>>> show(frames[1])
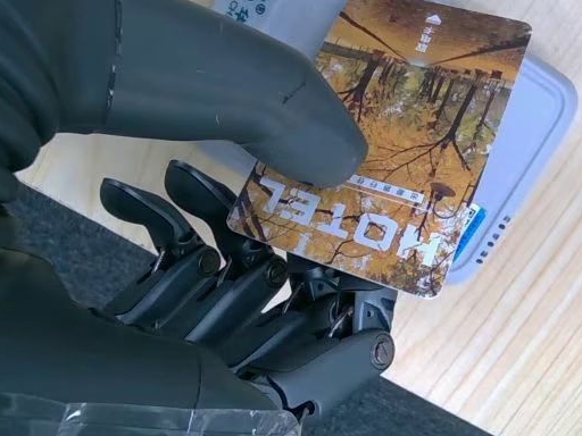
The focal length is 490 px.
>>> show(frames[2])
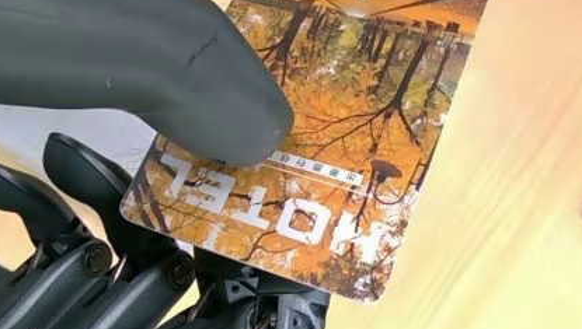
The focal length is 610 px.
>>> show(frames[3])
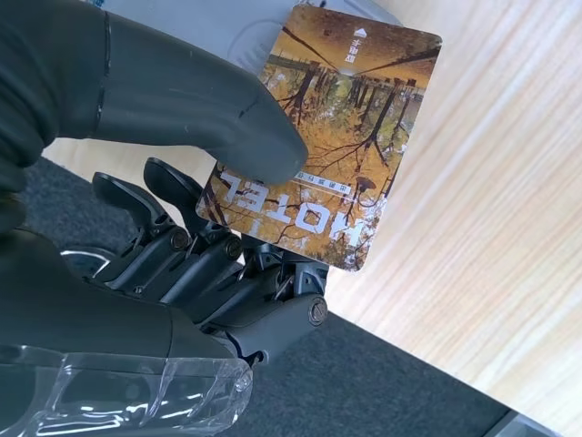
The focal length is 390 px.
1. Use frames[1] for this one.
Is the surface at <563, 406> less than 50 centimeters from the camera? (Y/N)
Y
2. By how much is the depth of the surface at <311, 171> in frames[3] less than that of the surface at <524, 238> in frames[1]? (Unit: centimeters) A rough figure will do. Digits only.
7
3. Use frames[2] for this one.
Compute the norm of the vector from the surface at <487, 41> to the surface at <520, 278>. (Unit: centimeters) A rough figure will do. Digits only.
16
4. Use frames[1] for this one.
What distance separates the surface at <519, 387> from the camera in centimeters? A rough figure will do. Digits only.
22
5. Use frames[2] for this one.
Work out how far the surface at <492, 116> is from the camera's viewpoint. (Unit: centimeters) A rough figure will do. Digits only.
39
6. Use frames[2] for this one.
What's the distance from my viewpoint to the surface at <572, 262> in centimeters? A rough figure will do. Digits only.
42
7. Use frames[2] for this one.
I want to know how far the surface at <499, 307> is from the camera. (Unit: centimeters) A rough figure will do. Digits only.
40
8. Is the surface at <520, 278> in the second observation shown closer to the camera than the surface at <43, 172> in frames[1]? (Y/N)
N
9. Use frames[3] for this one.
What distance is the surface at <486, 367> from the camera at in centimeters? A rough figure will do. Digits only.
26
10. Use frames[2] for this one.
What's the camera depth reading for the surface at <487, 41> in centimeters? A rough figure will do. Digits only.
38
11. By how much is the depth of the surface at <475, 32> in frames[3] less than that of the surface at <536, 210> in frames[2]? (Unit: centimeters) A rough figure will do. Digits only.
22
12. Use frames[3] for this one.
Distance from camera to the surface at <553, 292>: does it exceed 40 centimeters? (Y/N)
N
